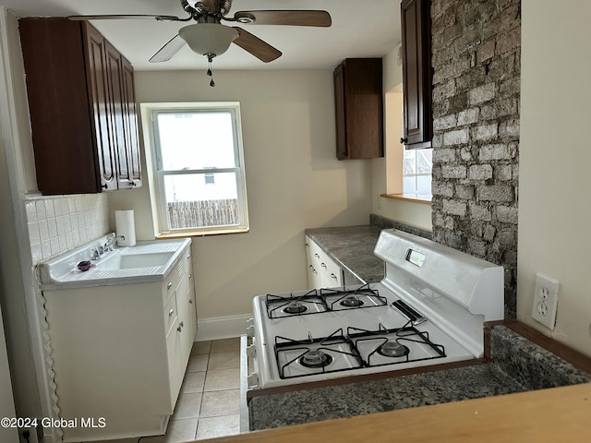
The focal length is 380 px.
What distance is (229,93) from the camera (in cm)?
342

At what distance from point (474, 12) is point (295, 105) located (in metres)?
2.28

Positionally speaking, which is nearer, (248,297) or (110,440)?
(110,440)

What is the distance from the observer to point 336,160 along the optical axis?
3637 mm

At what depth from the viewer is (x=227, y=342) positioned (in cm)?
354

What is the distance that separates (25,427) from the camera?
216 centimetres

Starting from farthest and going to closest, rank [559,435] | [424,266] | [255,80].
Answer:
[255,80] > [424,266] > [559,435]

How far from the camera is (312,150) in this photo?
3.60m

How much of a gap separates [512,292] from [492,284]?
0.48ft

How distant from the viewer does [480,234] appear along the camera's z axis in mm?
1386

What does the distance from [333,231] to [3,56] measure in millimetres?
2615

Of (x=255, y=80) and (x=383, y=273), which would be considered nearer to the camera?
(x=383, y=273)

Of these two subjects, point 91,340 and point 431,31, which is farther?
point 91,340

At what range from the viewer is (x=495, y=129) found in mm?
1272

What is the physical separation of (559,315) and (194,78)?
3.19 metres

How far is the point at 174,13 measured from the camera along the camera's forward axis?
6.93 feet

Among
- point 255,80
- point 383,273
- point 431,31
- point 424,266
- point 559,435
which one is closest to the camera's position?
point 559,435

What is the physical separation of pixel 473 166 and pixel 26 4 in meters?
2.24

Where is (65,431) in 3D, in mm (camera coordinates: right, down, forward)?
(-1344, 1226, 2240)

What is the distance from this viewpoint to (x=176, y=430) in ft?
7.72

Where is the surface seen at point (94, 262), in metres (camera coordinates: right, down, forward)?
(-1.37, 0.28, 2.62)

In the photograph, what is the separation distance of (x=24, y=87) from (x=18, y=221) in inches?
29.0

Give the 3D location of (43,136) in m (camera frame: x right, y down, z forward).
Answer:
(-1.41, -0.48, 2.15)
